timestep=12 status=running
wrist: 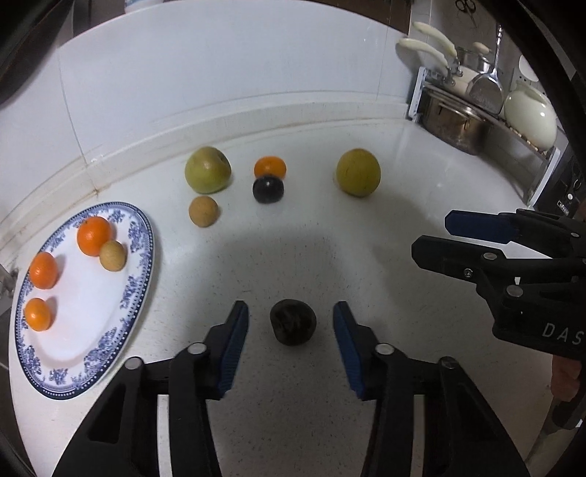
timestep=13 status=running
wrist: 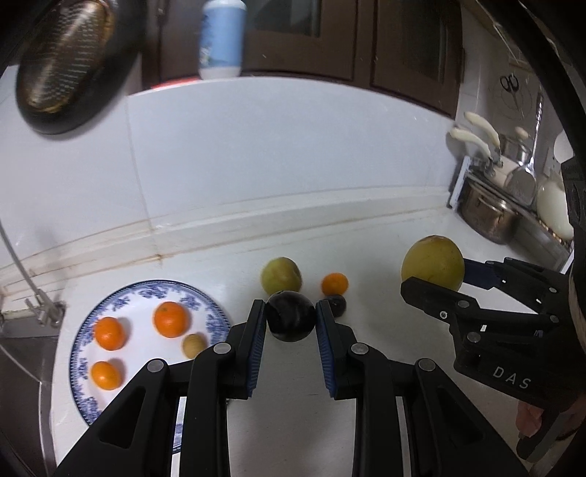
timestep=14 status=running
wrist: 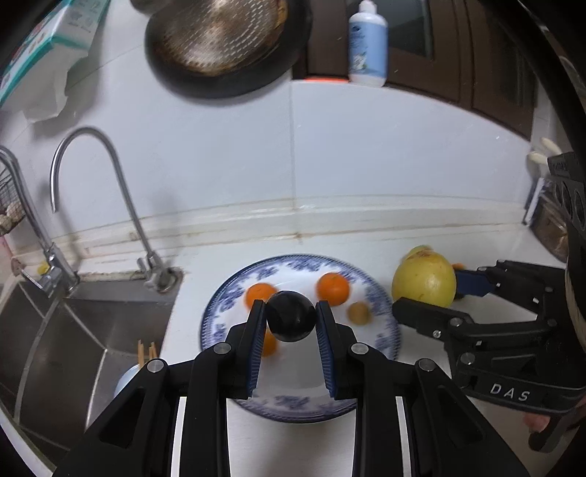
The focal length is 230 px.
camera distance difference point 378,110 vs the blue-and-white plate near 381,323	43 millimetres
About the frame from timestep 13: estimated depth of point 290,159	321 millimetres
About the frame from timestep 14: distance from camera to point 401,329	228 millimetres
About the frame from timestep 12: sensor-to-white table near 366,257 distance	179 millimetres
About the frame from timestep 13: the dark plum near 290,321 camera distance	108 millimetres
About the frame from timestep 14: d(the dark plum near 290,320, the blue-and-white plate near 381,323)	163 millimetres
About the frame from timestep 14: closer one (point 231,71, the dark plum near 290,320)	the dark plum near 290,320
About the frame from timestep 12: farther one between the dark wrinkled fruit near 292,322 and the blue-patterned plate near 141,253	the blue-patterned plate
